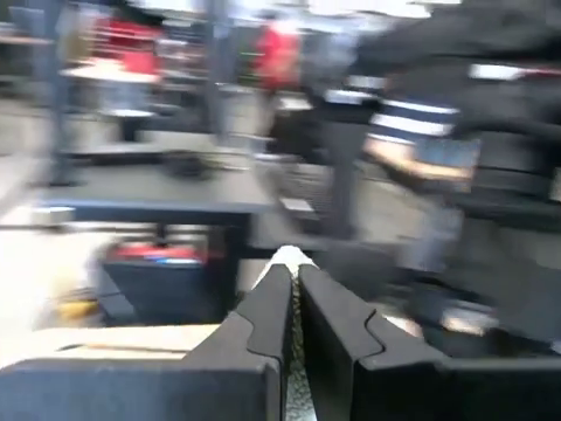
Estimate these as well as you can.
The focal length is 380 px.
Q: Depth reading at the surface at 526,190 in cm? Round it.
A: 21
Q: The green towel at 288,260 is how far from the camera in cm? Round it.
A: 11
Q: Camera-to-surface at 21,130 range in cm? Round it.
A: 436
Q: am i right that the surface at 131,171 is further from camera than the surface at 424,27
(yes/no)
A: yes
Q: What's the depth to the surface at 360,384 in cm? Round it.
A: 6
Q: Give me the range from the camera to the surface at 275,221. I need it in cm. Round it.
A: 88
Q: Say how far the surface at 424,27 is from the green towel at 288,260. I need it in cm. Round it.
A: 26
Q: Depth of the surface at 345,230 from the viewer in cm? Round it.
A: 45
